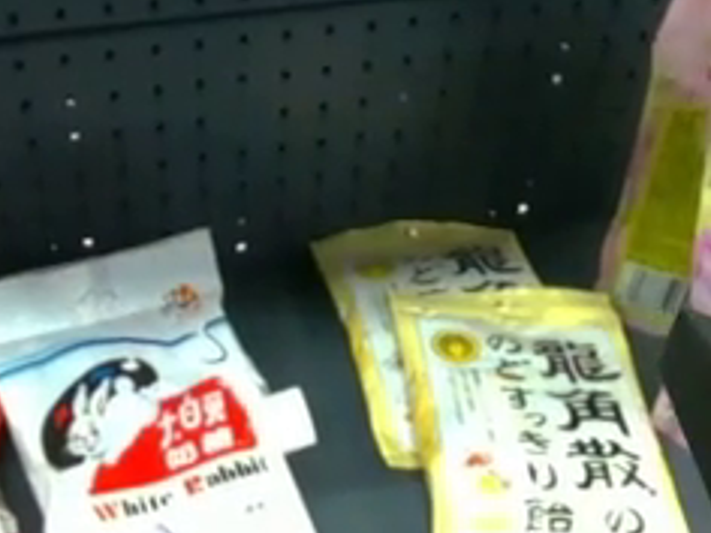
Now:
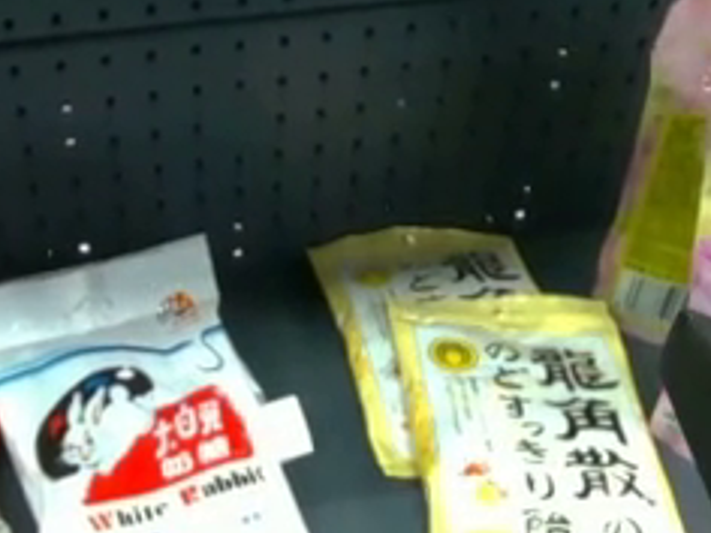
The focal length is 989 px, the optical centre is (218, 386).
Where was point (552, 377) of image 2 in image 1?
[554, 369]
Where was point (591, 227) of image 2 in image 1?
[593, 220]
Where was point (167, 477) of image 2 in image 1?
[171, 467]
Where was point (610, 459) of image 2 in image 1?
[612, 449]
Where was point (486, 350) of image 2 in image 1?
[488, 342]
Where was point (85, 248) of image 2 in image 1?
[89, 242]
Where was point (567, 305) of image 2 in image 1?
[569, 298]
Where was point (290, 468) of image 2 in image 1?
[294, 458]
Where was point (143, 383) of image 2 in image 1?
[147, 375]
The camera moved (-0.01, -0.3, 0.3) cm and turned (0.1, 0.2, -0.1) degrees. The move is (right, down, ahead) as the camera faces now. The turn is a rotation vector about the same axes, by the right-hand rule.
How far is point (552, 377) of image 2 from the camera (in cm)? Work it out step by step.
Same point in image 1: (554, 369)
Lens distortion: small
Corrected for the turn = (554, 369) rotated by (-0.1, -0.2, 0.1) degrees = (550, 371)
Shift in y = 371 − 377 = -6 px, too small to triangulate
Depth by eye ≈ 54.5 cm
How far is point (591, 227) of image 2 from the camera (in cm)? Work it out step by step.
Same point in image 1: (593, 220)
Lens distortion: small
Corrected for the turn = (593, 220) rotated by (-0.1, -0.2, 0.1) degrees = (589, 223)
Shift in y = 223 − 227 = -4 px, too small to triangulate
Depth by eye ≈ 67.6 cm
